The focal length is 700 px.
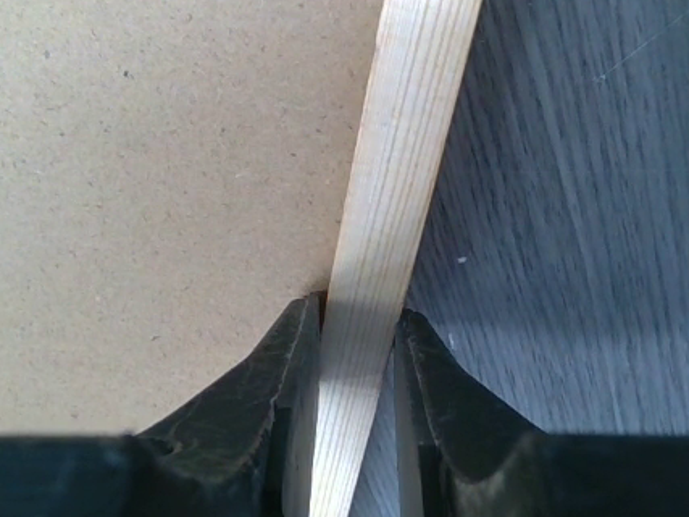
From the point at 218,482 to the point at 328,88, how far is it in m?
0.10

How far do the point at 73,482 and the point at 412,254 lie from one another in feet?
0.34

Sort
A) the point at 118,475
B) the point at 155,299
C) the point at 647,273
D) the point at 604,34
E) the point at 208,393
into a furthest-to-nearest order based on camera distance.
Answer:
the point at 155,299
the point at 647,273
the point at 604,34
the point at 208,393
the point at 118,475

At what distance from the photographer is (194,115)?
137 mm

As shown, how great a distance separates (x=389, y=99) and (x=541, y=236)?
46 mm

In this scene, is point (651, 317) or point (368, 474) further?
point (368, 474)

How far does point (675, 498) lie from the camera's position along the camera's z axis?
3.2cm

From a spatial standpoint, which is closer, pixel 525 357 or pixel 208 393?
pixel 208 393

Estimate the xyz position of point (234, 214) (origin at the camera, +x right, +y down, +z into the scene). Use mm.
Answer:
(-23, -9, 148)

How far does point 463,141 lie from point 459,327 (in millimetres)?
45

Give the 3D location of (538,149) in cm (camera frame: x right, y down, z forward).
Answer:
(3.7, -2.1, 13.3)

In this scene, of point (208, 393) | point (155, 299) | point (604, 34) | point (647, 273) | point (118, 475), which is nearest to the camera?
point (118, 475)

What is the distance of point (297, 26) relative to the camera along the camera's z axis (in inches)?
4.94

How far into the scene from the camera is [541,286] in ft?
0.49

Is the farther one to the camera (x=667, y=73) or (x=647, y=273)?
(x=647, y=273)

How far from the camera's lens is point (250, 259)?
0.15 meters

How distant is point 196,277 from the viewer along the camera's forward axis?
157mm

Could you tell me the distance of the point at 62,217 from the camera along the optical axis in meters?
0.15

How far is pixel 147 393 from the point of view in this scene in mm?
177

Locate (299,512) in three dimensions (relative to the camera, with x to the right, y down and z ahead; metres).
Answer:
(-0.006, 0.036, 0.099)

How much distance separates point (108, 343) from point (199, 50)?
77 millimetres

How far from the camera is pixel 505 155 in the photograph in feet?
0.44
